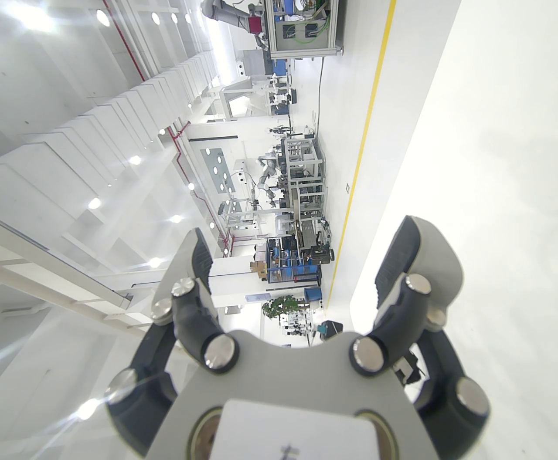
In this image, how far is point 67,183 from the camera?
2.710 meters

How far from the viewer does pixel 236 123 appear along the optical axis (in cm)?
609.5

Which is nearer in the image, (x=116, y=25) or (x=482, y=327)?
(x=482, y=327)

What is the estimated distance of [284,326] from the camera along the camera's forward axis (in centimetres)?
647.1

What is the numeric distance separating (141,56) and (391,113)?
5.917 m

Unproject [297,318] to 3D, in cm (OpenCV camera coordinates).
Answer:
(4.4, 339.4, 633.4)

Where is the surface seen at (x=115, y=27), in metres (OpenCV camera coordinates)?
(-3.832, -4.002, 4.103)

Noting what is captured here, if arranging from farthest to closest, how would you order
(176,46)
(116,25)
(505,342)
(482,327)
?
1. (176,46)
2. (116,25)
3. (482,327)
4. (505,342)

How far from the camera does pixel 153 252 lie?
495.4cm

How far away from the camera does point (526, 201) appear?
181 millimetres

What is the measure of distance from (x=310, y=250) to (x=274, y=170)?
6.401 feet

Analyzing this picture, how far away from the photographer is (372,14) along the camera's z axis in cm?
170.7

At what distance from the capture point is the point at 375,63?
1.746 metres

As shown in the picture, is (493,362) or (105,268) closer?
(493,362)

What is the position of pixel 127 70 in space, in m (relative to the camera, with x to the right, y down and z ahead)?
(-3.805, -3.276, 4.392)

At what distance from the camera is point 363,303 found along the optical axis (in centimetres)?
65.8

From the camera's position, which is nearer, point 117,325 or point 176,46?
point 117,325

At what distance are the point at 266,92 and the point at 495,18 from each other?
6874 mm

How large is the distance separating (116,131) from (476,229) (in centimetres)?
478.8

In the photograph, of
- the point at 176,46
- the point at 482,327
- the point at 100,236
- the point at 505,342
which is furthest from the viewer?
the point at 176,46

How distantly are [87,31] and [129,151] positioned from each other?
2.418m

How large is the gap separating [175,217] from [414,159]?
6.394 m

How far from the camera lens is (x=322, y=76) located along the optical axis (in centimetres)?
352.4
